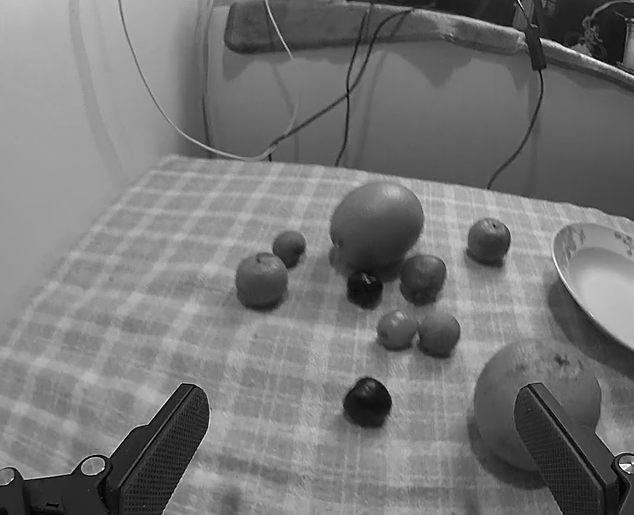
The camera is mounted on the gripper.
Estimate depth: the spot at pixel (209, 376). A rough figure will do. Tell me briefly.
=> I'd estimate 20 cm.
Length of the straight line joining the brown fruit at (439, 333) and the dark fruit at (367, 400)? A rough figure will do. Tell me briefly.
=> About 6 cm apart.
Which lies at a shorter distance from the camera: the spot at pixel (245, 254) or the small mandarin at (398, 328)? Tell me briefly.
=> The small mandarin at (398, 328) sits closer.
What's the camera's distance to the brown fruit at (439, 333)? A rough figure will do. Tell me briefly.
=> Looks like 21 cm.
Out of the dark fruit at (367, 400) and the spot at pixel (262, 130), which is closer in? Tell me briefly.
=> The closer one is the dark fruit at (367, 400).
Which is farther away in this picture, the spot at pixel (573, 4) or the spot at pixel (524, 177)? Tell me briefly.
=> Looks like the spot at pixel (573, 4).
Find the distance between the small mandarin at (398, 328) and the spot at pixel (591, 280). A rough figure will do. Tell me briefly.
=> It comes to 20 cm.
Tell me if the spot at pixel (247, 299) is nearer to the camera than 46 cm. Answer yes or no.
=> yes
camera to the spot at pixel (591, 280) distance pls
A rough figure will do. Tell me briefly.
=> I'd estimate 27 cm.
